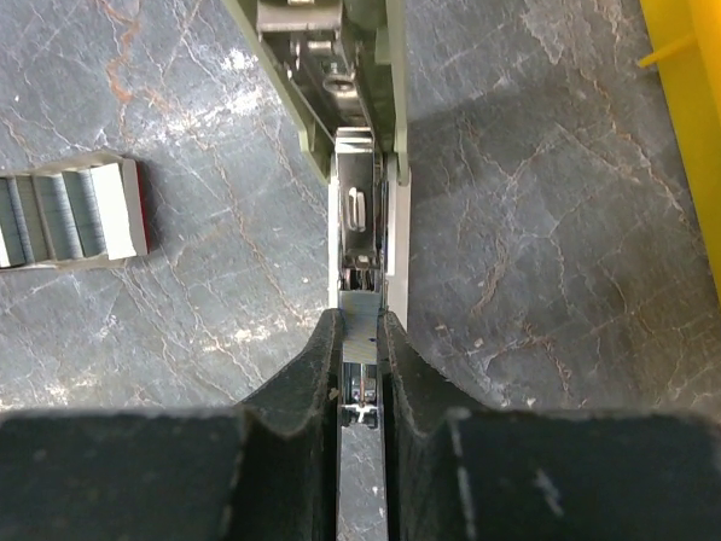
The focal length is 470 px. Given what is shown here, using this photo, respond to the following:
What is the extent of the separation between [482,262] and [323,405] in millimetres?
113

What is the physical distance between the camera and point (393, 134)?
135 mm

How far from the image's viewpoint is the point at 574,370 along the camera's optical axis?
18.0cm

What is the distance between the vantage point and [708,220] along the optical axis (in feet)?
0.501

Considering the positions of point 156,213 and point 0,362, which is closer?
point 156,213

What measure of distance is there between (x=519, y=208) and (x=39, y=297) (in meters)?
0.205

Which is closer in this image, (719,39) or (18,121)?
(719,39)

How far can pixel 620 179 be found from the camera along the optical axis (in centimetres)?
16.6

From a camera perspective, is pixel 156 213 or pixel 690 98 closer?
pixel 690 98

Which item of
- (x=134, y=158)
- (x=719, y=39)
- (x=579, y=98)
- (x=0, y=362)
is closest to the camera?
(x=719, y=39)

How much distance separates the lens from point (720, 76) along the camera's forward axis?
105 mm

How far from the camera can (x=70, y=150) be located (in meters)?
0.192

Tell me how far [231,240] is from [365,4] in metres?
0.123

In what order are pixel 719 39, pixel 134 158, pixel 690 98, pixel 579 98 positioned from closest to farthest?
pixel 719 39, pixel 690 98, pixel 579 98, pixel 134 158

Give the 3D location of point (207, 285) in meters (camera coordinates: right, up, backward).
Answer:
(-0.063, -0.006, -0.195)

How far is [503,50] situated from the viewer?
0.163 m

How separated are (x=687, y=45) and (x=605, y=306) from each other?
9.0 centimetres

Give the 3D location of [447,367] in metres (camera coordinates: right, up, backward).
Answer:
(0.035, -0.039, -0.187)

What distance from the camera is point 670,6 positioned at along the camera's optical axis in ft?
0.435

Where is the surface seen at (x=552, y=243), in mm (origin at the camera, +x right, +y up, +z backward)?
(71, 10, -173)

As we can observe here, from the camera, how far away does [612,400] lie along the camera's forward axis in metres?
0.180

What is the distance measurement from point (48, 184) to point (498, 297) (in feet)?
0.610

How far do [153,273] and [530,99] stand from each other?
0.162 metres
